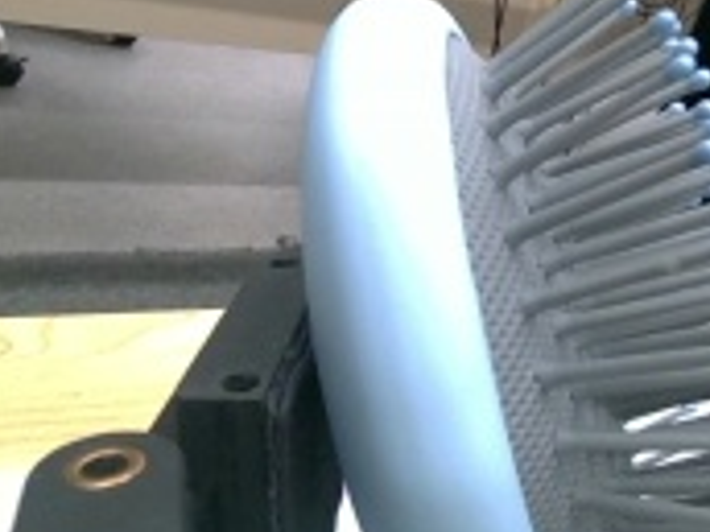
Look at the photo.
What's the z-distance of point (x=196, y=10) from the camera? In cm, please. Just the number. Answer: 132.7
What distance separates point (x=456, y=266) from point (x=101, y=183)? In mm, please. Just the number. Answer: 1574
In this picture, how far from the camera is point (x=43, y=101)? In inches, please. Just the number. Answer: 69.6
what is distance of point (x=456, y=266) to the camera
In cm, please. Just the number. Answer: 7.4
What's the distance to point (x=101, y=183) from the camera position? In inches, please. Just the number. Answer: 62.3
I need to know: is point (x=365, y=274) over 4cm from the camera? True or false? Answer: True
